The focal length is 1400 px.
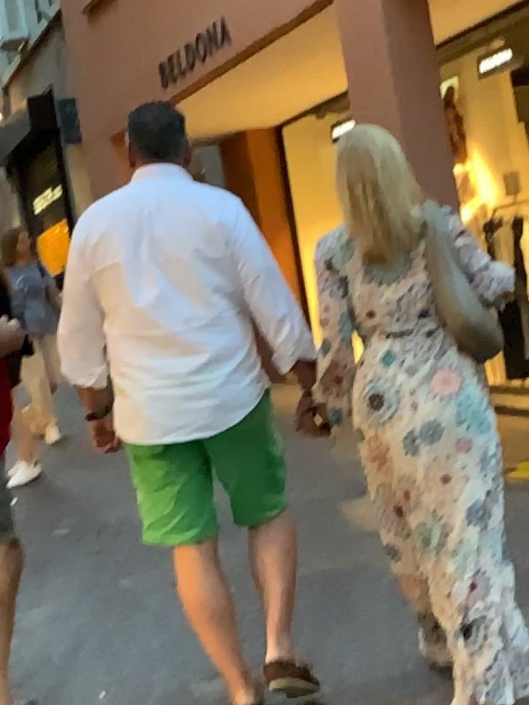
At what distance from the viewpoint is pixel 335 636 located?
15.6 ft

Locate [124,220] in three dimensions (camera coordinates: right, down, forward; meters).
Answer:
(-0.39, -0.36, 3.90)

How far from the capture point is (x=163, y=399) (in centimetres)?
384

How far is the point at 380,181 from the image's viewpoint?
12.3 feet

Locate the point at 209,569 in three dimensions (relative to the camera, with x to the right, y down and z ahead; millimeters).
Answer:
(-154, 616, 4009)

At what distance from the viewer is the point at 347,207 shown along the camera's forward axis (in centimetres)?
381

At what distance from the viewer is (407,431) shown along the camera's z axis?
3692 millimetres

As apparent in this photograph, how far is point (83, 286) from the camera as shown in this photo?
395cm

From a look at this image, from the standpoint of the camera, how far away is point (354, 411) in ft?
12.4

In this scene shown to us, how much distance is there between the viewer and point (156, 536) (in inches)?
157

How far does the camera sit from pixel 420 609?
367 centimetres
